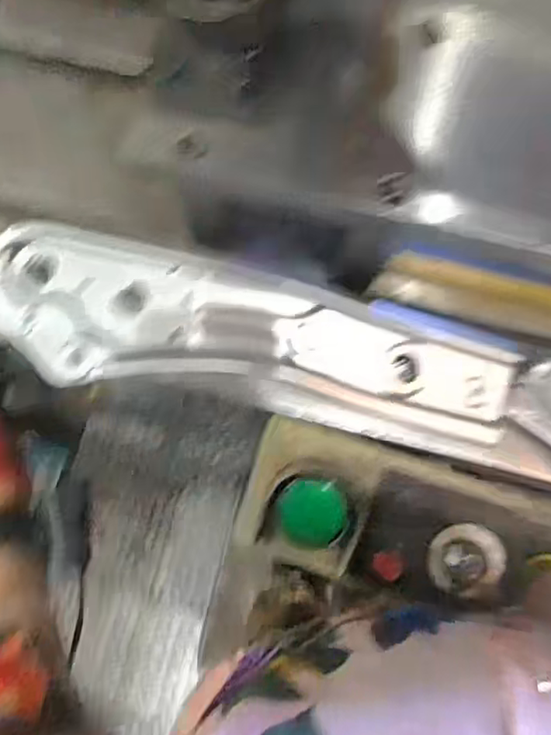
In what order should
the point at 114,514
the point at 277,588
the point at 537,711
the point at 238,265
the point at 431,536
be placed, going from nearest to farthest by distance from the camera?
the point at 537,711 < the point at 238,265 < the point at 431,536 < the point at 277,588 < the point at 114,514

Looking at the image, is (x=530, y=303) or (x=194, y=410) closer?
(x=530, y=303)

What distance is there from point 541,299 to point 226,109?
1.078ft

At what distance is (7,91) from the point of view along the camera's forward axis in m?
0.625

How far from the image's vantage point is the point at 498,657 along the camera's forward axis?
0.309 m

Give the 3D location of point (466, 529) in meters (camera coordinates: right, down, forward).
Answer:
(0.183, 0.154, 0.627)

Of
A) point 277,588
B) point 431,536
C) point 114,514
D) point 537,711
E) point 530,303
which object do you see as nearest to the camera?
point 537,711

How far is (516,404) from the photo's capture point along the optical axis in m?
0.578

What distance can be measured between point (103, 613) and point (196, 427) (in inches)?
16.86

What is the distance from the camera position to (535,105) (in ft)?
1.891

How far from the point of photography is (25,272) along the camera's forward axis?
47.4cm

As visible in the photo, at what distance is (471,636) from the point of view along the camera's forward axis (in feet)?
1.081

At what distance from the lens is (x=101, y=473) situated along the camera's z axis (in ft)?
4.609

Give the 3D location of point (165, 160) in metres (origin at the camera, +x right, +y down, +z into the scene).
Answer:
(-0.075, -0.141, 0.404)

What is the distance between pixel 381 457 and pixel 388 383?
123mm

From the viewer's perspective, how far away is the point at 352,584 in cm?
63.0

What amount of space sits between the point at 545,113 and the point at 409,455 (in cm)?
35.0

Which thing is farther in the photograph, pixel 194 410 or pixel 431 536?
pixel 194 410

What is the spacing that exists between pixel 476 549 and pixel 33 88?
25.90 inches

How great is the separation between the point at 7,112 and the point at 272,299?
1.241ft

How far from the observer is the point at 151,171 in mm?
412

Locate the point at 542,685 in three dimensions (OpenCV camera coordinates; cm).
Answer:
(11.6, 13.7, 29.2)

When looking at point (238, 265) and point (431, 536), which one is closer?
point (238, 265)
